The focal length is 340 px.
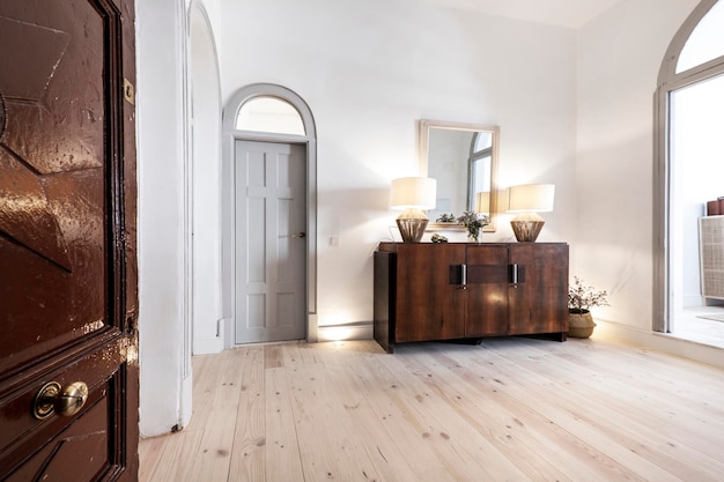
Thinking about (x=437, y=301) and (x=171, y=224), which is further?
(x=437, y=301)

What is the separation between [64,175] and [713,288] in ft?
17.2

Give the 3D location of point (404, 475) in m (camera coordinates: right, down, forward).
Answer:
(0.18, 0.99, 1.43)

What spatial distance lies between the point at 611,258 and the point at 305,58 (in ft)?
12.2

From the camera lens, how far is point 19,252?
545mm

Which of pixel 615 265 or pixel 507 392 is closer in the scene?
pixel 507 392

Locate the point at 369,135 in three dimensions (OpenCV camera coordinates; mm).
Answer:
(75, -1054, 3406)

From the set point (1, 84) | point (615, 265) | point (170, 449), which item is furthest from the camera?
point (615, 265)

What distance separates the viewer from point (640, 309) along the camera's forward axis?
10.9 feet

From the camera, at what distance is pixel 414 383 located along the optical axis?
2373 millimetres

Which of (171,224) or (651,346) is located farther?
(651,346)

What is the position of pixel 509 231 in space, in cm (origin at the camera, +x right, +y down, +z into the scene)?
(163, -10, 375)

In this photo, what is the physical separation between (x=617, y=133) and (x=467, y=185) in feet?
5.27

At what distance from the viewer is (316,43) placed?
3268mm

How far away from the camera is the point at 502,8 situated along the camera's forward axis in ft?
11.9

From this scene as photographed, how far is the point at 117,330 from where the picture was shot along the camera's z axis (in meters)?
0.84

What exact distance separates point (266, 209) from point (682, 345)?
3.88m

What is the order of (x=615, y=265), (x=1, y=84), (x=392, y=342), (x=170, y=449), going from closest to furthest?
(x=1, y=84) → (x=170, y=449) → (x=392, y=342) → (x=615, y=265)

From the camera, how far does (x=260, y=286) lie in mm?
3238

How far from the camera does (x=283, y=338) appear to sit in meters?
3.29

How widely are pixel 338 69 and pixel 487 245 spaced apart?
87.3 inches

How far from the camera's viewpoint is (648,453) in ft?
5.20

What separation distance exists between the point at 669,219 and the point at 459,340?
221 centimetres
